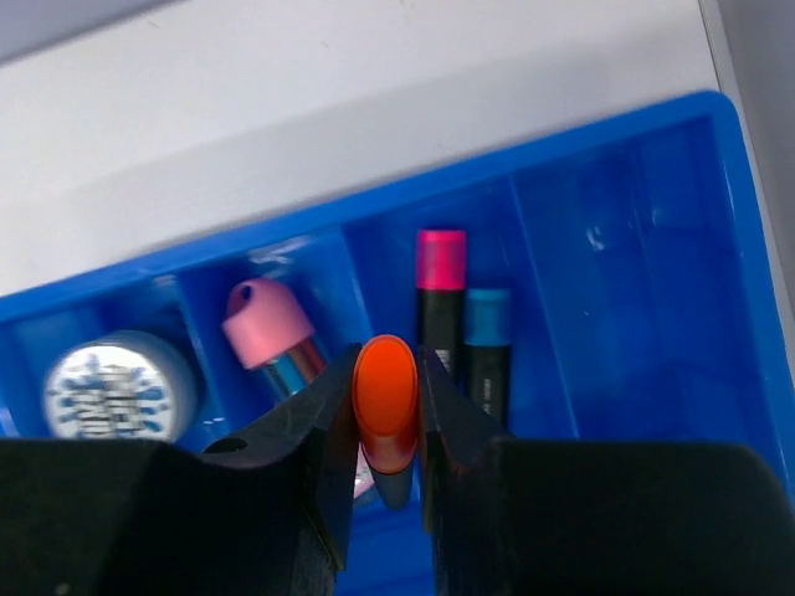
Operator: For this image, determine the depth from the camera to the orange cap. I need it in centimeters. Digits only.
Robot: 12.1
